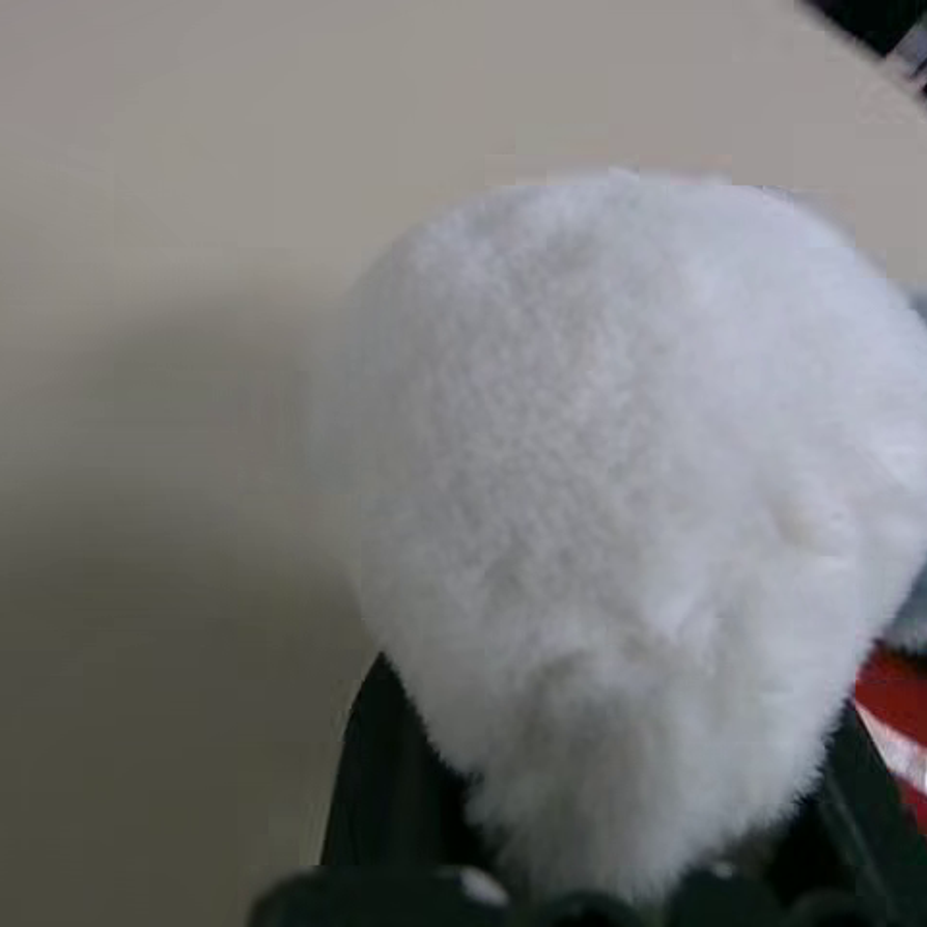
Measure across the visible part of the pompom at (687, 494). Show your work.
Real span ≈ 5.6 cm
Opposite edges: (409, 234), (864, 660)
Apparent span = √((864 − 409)² + (660 − 234)²) = 623 px
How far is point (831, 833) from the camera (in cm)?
5.9
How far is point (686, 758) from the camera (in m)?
0.06
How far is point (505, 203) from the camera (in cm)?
7.4
